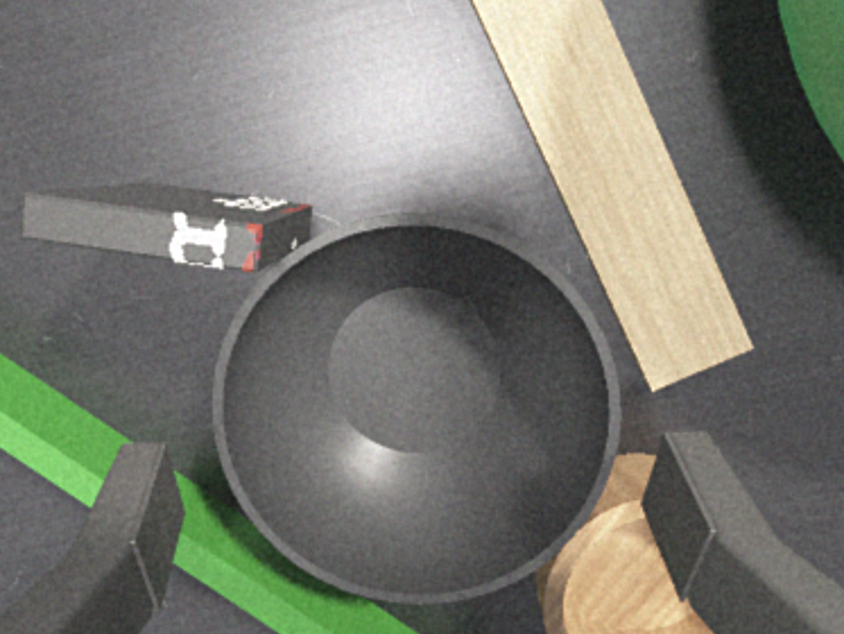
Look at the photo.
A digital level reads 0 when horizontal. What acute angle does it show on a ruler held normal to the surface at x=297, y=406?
47°

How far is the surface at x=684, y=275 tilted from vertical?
90°

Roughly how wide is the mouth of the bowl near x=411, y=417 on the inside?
9 centimeters

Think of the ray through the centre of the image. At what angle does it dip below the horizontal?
77°

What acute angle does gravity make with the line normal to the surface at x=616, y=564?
0°

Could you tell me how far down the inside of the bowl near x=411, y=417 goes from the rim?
3 centimeters

